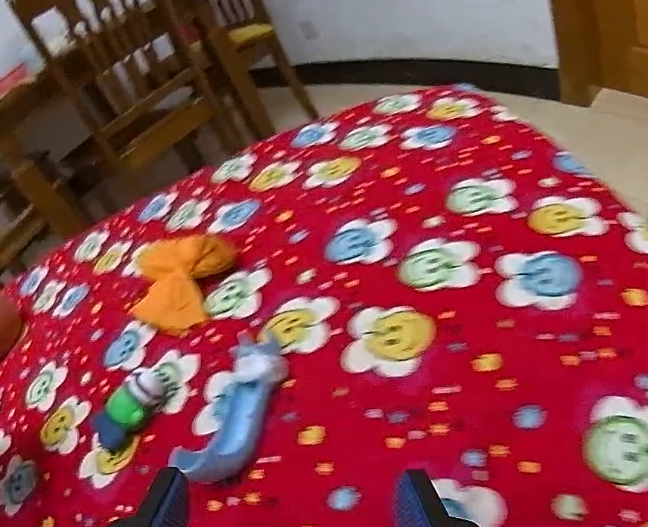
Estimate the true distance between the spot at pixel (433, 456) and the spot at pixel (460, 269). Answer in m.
0.092 m

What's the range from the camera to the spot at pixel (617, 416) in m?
0.135 m

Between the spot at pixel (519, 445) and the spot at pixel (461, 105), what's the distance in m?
0.280 m

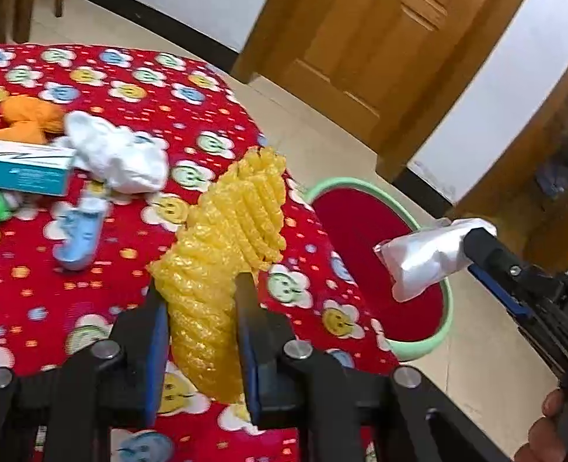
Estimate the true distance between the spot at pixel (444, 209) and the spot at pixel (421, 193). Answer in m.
0.165 m

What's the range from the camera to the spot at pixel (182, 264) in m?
0.098 m

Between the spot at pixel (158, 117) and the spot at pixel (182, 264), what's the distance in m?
0.274 m

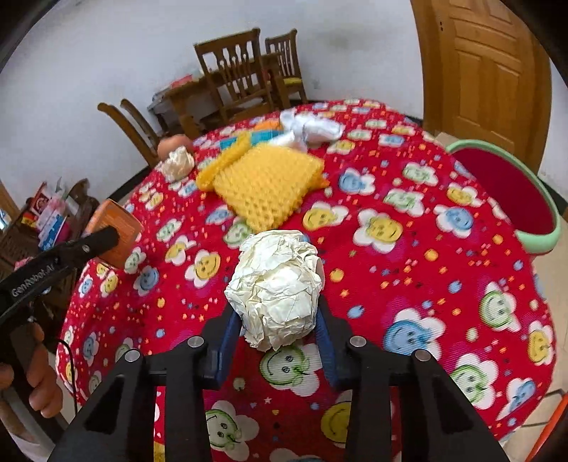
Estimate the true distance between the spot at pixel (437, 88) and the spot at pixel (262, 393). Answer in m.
1.882 m

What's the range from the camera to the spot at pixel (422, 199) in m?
0.165 m

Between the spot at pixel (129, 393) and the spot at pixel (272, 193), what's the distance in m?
0.170 m

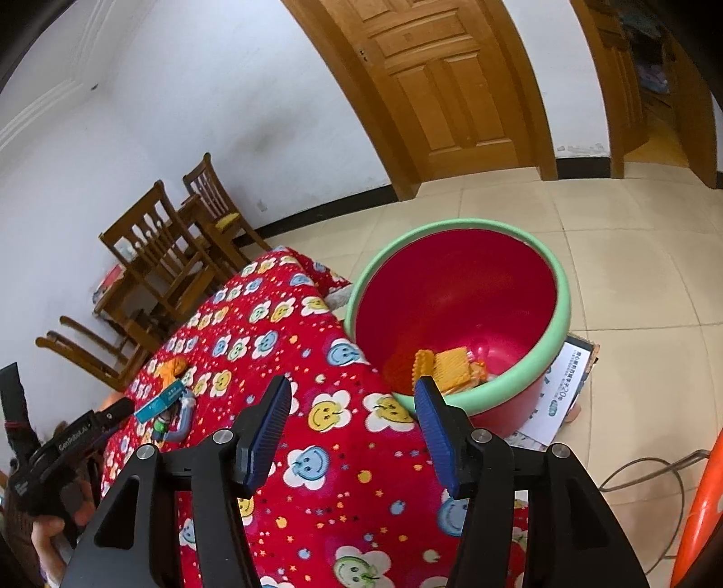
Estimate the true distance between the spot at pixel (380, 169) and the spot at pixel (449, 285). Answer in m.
1.411 m

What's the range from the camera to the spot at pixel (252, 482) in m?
0.063 m

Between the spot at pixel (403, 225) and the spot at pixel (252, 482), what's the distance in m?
1.502 m

